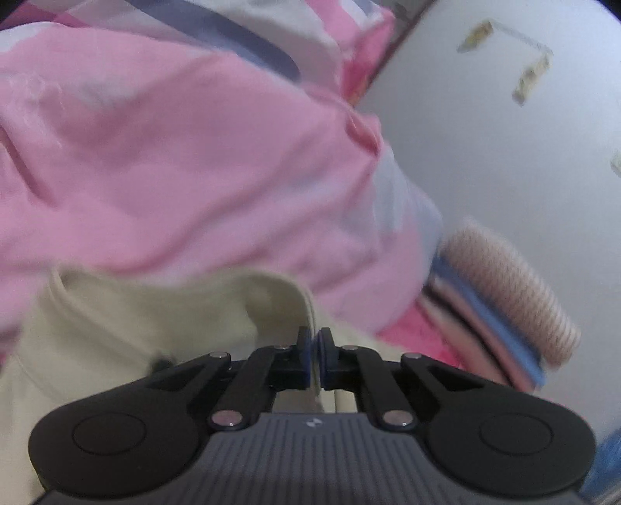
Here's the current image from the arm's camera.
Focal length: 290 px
Query: What's the camera's distance to the point at <478, 444>? Reply in plain English.
Result: From the viewpoint of this photo, the point at <478, 444> is 4.8 cm away.
Query: Depth reading at the point at <293, 207>? Reply in plain English.
Result: The range from the camera to the point at <293, 207> is 22.1 cm.
Query: So how far away from us is the point at <435, 250> in this picture? Reply in plain English.
Result: The camera sees the point at <435, 250> at a depth of 38.4 cm.
Query: For this image, determine the depth of the point at <559, 232>. Reply in plain English.
Result: The point at <559, 232> appears at a camera distance of 94.0 cm.
Query: The point at <157, 381> is how far from the camera? Reply in plain English.
Result: The scene depth at the point at <157, 381> is 7.6 cm.
